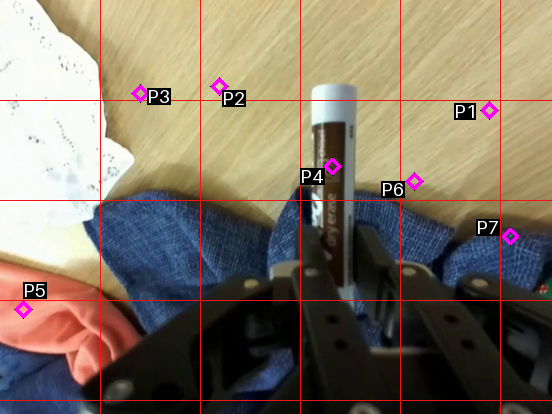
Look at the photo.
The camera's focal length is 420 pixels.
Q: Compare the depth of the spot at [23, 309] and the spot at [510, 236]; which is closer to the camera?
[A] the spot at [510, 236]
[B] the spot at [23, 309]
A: A
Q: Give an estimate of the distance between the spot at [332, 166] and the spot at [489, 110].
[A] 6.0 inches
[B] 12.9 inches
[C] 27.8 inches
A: A
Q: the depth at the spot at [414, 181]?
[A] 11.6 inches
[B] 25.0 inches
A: A
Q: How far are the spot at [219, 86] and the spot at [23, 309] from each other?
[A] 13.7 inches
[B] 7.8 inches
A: A
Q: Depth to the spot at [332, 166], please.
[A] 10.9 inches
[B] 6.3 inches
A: B
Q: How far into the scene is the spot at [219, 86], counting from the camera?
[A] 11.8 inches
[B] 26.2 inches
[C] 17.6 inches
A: A
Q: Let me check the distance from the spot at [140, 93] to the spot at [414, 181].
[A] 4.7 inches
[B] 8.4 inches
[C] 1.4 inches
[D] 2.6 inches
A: B
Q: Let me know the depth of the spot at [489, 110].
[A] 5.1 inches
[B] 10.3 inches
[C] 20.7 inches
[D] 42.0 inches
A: B
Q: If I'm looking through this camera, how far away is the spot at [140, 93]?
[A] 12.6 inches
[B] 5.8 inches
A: A
